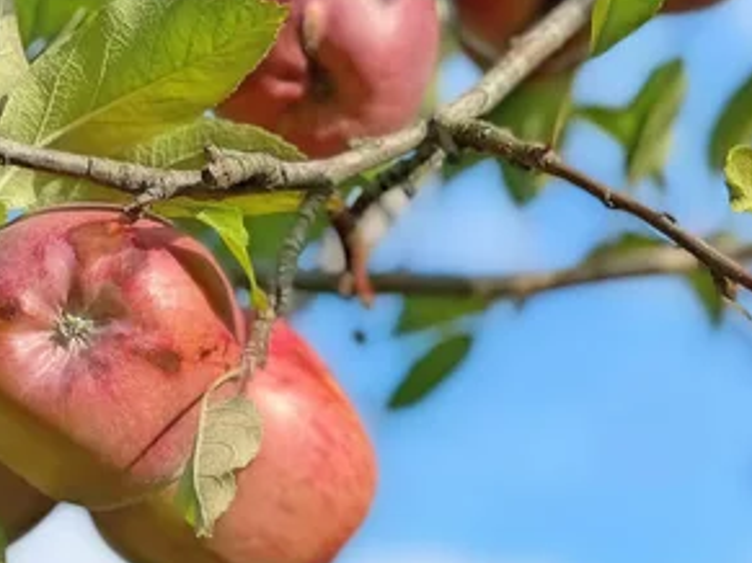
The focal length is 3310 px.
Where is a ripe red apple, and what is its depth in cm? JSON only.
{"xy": [86, 349], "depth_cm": 85.6}
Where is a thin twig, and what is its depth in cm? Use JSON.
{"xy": [714, 259], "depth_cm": 76.4}
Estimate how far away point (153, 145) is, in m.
0.842
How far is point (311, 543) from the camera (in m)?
0.962
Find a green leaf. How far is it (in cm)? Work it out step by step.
Pixel: (143, 68)
Edges: (3, 133), (280, 6)
Span in the image = √((280 − 3)² + (133 − 6)²) = 305 px
Physical span ≈ 7.6 cm
Depth = focal length × physical span / span in the image = 3310 × 7.6 / 305 = 82.5 cm
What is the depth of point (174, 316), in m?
0.857
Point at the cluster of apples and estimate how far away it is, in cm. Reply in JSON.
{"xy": [102, 409], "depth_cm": 85.5}
